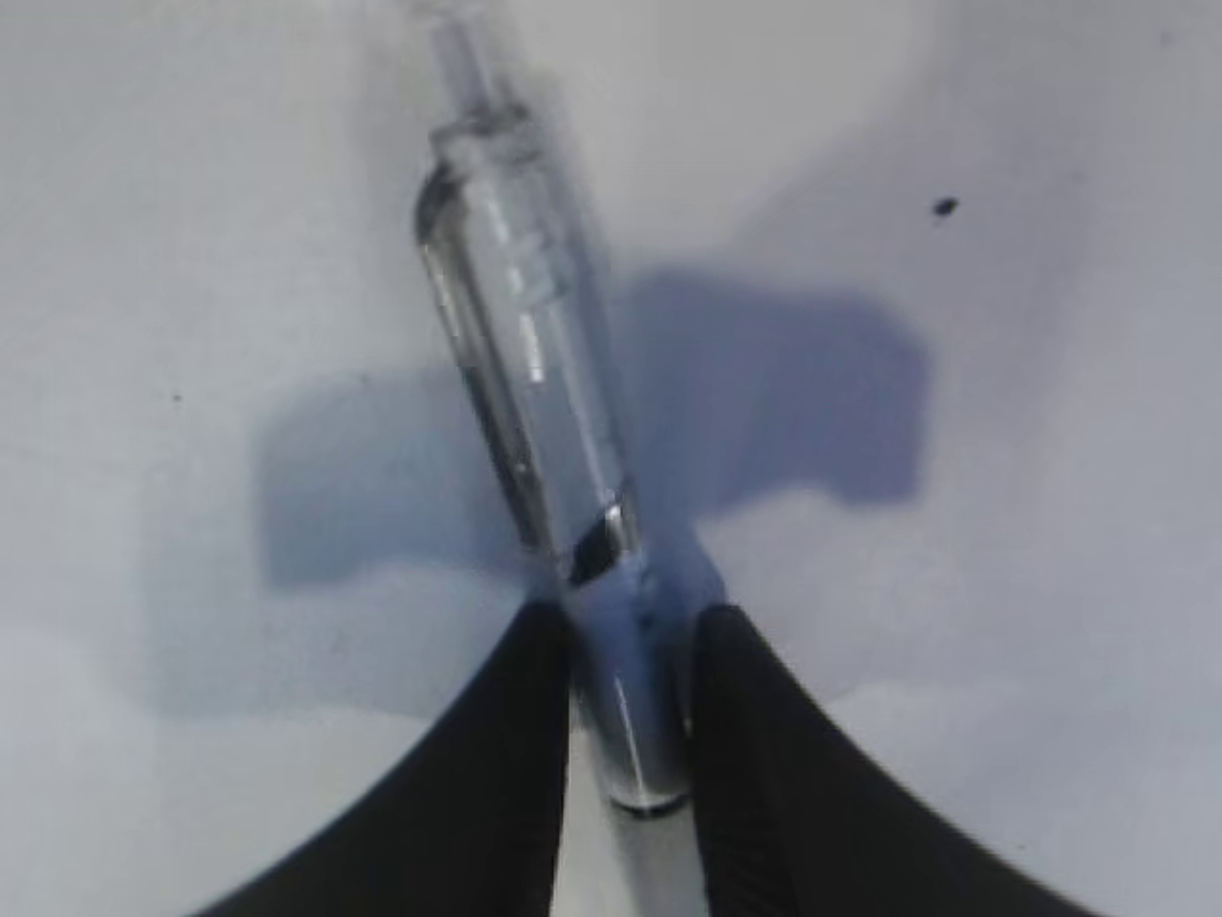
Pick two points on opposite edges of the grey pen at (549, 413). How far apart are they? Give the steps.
Actual size ≈ 1.4 cm
Endpoints: (486, 433), (608, 396)
Size in the image = √((608 - 486)² + (433 - 396)²) = 127 px
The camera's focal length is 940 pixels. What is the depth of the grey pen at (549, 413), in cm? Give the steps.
Distance from the camera = focal length × actual size / size in the image = 940 × 1.4 / 127 = 10.4 cm
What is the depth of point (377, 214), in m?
0.101
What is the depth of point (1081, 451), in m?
0.116
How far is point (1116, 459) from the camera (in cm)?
11.7
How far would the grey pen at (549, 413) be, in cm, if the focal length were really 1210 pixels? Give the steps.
Distance from the camera = focal length × actual size / size in the image = 1210 × 1.4 / 127 = 13.3 cm
